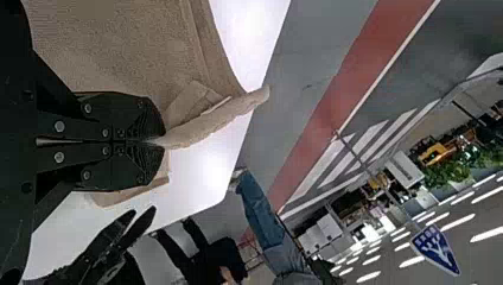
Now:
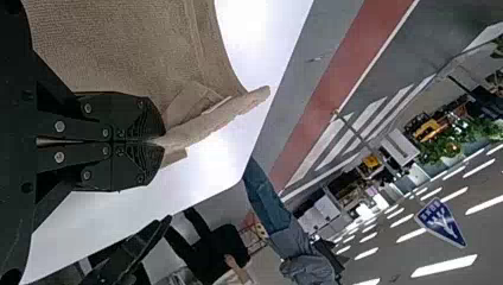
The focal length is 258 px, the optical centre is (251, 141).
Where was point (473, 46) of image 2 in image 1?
[478, 74]
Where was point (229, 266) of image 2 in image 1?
[224, 279]
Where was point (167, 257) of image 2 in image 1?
[168, 270]
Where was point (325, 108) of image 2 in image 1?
[326, 128]
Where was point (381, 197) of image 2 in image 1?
[387, 219]
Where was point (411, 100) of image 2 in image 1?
[415, 124]
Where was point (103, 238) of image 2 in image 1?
hidden
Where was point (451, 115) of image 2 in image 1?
[460, 139]
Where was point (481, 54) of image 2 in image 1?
[486, 81]
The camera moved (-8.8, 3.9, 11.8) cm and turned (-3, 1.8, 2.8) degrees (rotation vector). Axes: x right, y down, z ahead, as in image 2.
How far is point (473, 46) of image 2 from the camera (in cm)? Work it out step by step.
Match in image 1: (478, 74)
Lens distortion: small
Without the rotation = (478, 74) rotated by (3, -1.8, -2.8) degrees = (464, 51)
Parallax in x = 464 - 473 = -9 px, too small to triangulate
Depth ≈ 559.1 cm
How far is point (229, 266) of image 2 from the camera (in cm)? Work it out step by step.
Match in image 1: (224, 279)
Lens distortion: small
Without the rotation = (224, 279) rotated by (3, -1.8, -2.8) degrees = (223, 264)
Parallax in x = 223 - 229 = -6 px, too small to triangulate
Depth ≈ 250.2 cm
